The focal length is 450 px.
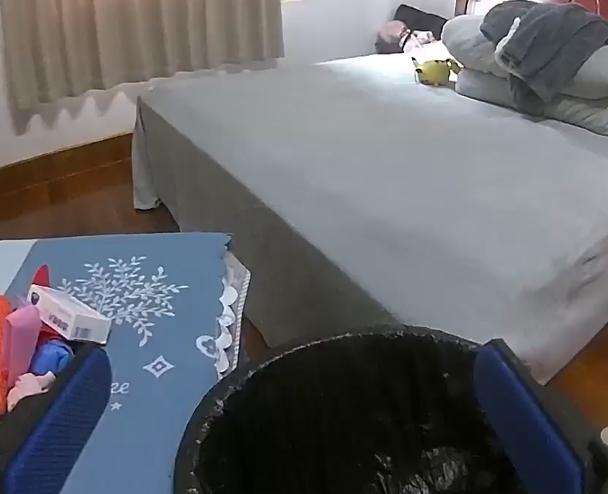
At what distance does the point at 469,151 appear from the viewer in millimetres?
1047

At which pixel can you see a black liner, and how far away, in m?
(365, 493), 0.432 m

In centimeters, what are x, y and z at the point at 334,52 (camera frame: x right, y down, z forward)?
(20.0, -125.9, 272.7)

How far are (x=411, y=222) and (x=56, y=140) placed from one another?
204.6 centimetres

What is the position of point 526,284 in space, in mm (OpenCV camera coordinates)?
(331, 61, 614)

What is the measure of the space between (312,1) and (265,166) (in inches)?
78.49

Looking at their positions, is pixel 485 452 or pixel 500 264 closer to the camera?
pixel 485 452

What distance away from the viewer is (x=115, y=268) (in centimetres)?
59.1

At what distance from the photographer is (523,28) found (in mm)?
1180

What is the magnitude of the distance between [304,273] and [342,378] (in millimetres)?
389

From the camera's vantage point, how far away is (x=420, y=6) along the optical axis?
2.790 meters

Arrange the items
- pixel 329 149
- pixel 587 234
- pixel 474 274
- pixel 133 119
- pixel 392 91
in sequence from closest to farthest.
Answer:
pixel 474 274 < pixel 587 234 < pixel 329 149 < pixel 392 91 < pixel 133 119

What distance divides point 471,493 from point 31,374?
0.459 metres

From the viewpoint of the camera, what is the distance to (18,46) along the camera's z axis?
1674 mm

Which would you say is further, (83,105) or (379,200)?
(83,105)

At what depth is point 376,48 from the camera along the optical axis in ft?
9.409

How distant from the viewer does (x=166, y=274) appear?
58.3 cm

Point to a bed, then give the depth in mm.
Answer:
(440, 185), 879 mm

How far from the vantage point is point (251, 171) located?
1.024 m
